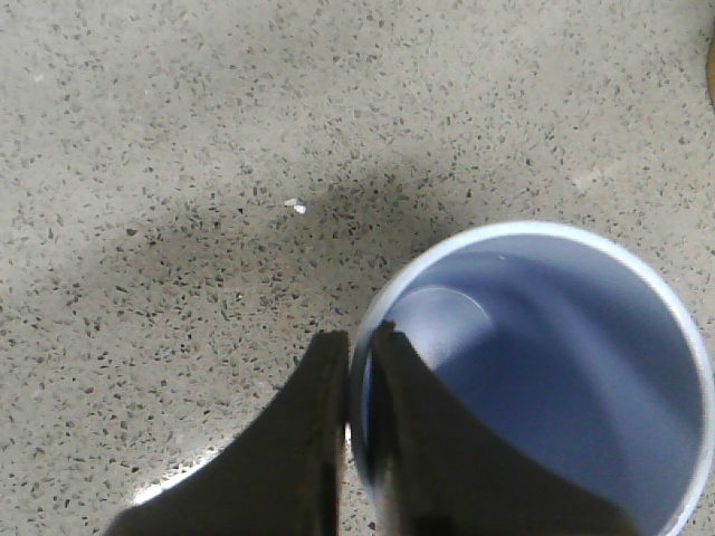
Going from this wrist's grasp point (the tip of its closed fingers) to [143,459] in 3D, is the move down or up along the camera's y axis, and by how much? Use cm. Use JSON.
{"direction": "down", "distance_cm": 4.3}

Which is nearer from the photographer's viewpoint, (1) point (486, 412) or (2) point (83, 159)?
(1) point (486, 412)

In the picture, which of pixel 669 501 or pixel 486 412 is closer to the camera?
pixel 669 501

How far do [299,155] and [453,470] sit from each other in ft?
0.53

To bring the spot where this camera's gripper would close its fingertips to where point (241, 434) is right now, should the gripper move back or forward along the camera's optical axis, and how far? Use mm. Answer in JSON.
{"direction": "back", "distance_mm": 42}

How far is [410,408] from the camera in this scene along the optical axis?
0.264ft

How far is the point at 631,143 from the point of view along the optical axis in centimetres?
23.4

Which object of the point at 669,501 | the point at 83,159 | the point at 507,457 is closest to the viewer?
the point at 507,457

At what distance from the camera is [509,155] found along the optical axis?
8.85 inches

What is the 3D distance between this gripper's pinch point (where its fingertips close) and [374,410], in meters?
0.02

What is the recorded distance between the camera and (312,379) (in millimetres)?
91

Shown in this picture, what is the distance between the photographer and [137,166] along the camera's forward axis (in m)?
0.20

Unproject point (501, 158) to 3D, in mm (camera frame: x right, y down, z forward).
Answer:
(58, -36, 224)

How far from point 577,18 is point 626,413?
170 millimetres

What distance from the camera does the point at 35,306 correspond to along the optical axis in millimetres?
194

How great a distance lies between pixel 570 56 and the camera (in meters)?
0.23

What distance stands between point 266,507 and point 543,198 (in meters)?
0.20

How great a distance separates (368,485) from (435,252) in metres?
0.05

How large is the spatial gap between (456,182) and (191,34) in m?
0.12

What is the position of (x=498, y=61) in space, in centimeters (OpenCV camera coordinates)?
(5.7, -7.5, 22.6)

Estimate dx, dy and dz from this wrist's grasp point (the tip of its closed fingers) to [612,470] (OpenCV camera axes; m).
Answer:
(0.059, 0.019, 0.013)

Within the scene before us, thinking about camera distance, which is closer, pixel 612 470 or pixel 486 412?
pixel 612 470

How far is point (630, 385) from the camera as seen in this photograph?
0.13 metres

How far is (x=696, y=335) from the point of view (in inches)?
4.72

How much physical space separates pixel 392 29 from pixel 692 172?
141mm

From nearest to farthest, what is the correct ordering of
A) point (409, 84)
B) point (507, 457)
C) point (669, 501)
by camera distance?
1. point (507, 457)
2. point (669, 501)
3. point (409, 84)

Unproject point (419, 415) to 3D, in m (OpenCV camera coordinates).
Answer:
(0.009, 0.024, 0.078)
